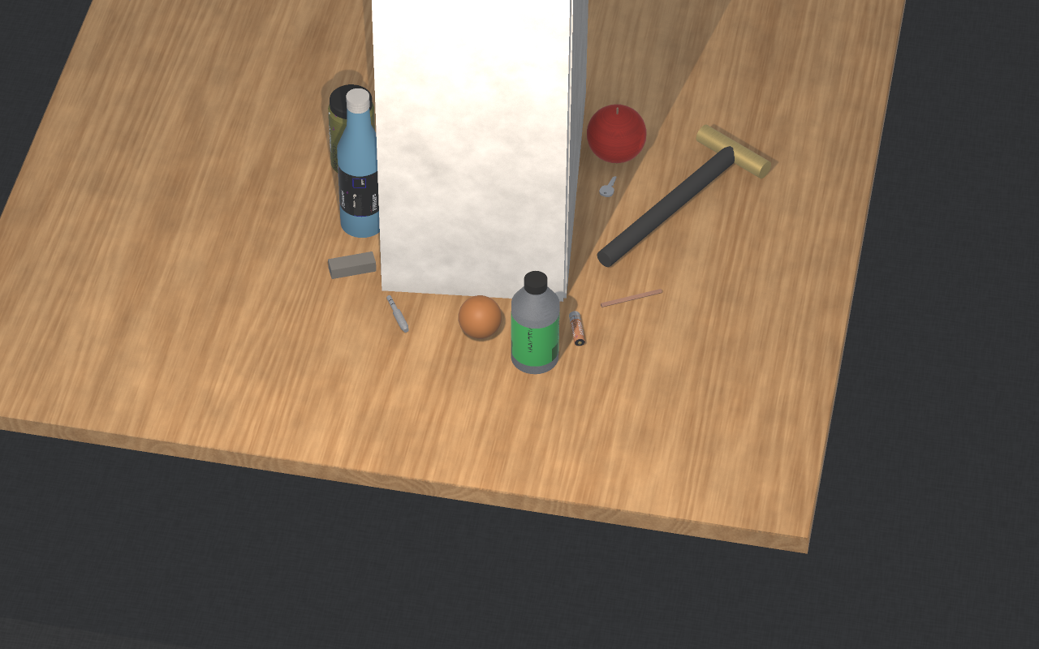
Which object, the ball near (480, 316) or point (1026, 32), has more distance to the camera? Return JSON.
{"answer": "point (1026, 32)"}
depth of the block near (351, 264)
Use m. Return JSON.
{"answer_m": 4.47}
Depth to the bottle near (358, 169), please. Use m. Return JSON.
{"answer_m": 4.43}
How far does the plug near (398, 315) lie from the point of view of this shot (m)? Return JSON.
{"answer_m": 4.41}
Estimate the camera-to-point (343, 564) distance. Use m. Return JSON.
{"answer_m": 4.93}
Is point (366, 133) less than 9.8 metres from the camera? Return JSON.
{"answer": true}
